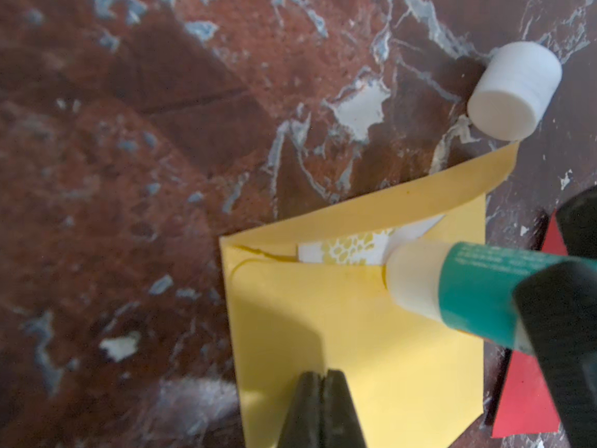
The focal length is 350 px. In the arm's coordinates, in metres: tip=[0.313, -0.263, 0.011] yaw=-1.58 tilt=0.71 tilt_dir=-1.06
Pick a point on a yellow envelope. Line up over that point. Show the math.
Yellow envelope: pixel (315, 317)
Spot straight below the gripper: (311, 379)
Error right in the picture ~ 0.000 m
Error up in the picture ~ 0.018 m
Picture right, in the arm's axes = (cos(yaw), sin(yaw)) = (cos(-1.58), sin(-1.58)) = (-0.009, -1.000)
Picture up, in the arm's axes = (-sin(yaw), cos(yaw)) = (1.000, -0.009)
Move = error right * picture right + error up * picture up = 0.000 * (-0.009, -1.000) + 0.018 * (1.000, -0.009) = (0.018, 0.000) m
Goal = tip + move = (0.313, -0.263) + (0.018, 0.000) = (0.331, -0.263) m
Distance to move = sqrt(0.018**2 + 0.000**2) = 0.018 m
Lined up before moving (within 0.02 m)? 0.018 < 0.02, so yes
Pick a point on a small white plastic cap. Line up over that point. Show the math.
Small white plastic cap: pixel (519, 81)
Spot straight below the gripper: (311, 379)
Error right in the picture ~ 0.069 m
Error up in the picture ~ 0.080 m
Picture right, in the arm's axes = (cos(yaw), sin(yaw)) = (cos(-1.58), sin(-1.58)) = (-0.009, -1.000)
Picture up, in the arm's axes = (-sin(yaw), cos(yaw)) = (1.000, -0.009)
Move = error right * picture right + error up * picture up = 0.069 * (-0.009, -1.000) + 0.080 * (1.000, -0.009) = (0.079, -0.070) m
Goal = tip + move = (0.313, -0.263) + (0.079, -0.070) = (0.392, -0.333) m
Distance to move = sqrt(0.079**2 + (-0.070)**2) = 0.106 m
Lined up before moving (within 0.02 m)? 0.106 >= 0.02, so no
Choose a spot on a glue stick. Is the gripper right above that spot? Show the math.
Glue stick: pixel (450, 282)
Spot straight below the gripper: (311, 379)
Error right in the picture ~ 0.027 m
Error up in the picture ~ 0.028 m
Picture right, in the arm's axes = (cos(yaw), sin(yaw)) = (cos(-1.58), sin(-1.58)) = (-0.009, -1.000)
Picture up, in the arm's axes = (-sin(yaw), cos(yaw)) = (1.000, -0.009)
Move = error right * picture right + error up * picture up = 0.027 * (-0.009, -1.000) + 0.028 * (1.000, -0.009) = (0.028, -0.027) m
Goal = tip + move = (0.313, -0.263) + (0.028, -0.027) = (0.341, -0.290) m
Distance to move = sqrt(0.028**2 + (-0.027)**2) = 0.039 m
Lined up (within 0.02 m)? 0.039 >= 0.02, so no
